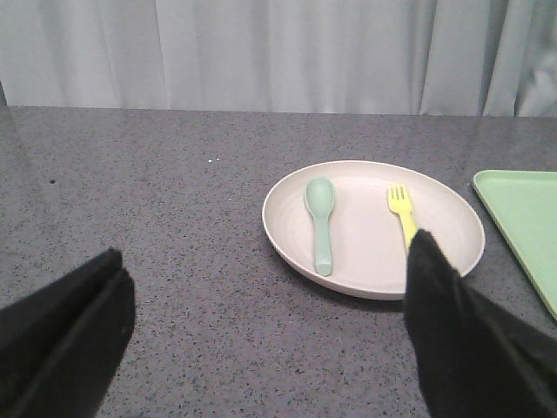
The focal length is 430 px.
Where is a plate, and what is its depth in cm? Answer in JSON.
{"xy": [366, 232], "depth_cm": 46.5}
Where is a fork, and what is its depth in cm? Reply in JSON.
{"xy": [399, 198], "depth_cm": 50.2}
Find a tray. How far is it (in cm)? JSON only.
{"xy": [519, 199], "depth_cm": 52.2}
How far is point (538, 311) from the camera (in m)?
0.379
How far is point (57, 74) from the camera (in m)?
0.731
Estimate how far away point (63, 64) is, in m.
0.720
